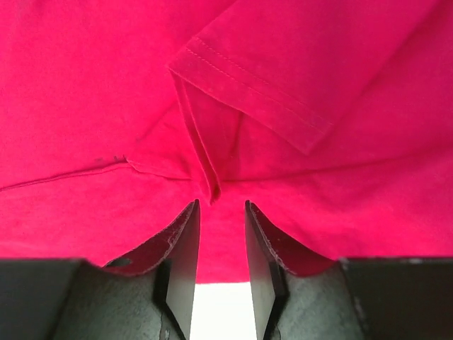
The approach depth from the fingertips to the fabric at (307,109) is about 4.2 cm.
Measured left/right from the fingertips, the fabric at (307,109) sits 4.7 cm right.
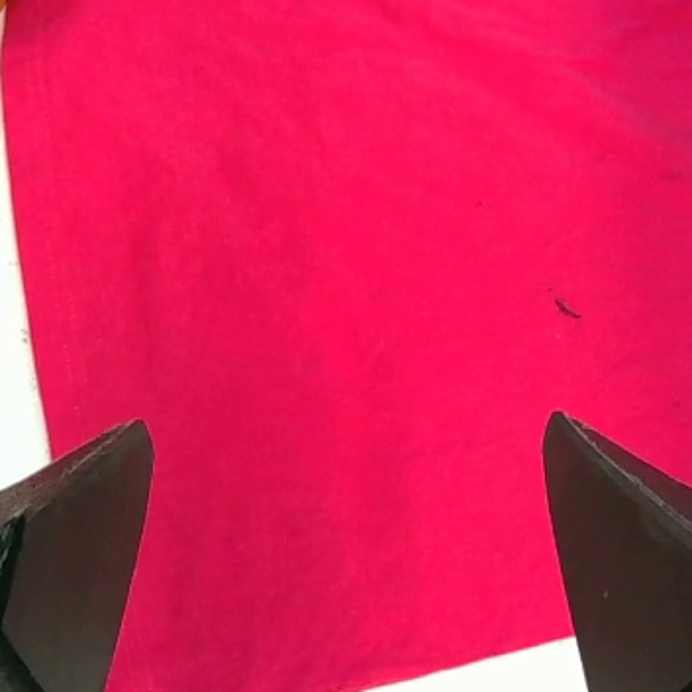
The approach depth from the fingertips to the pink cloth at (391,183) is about 25.2 cm.
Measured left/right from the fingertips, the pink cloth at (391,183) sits 2.3 cm right.
